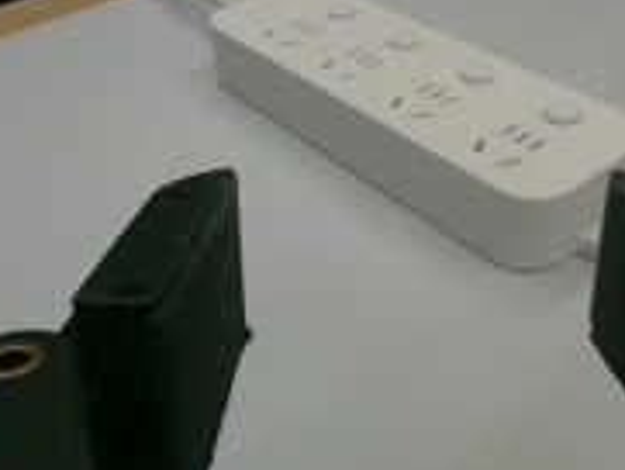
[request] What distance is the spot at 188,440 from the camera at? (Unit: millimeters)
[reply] 86mm
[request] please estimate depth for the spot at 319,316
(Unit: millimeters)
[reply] 246mm
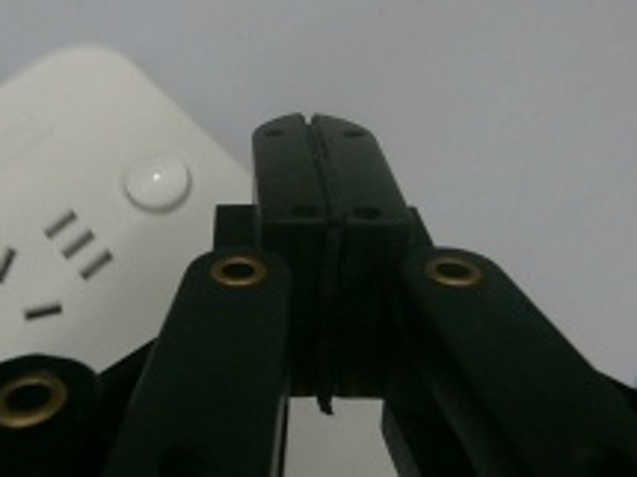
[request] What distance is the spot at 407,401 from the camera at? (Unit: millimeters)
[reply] 81mm
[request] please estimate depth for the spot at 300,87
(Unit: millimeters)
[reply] 192mm
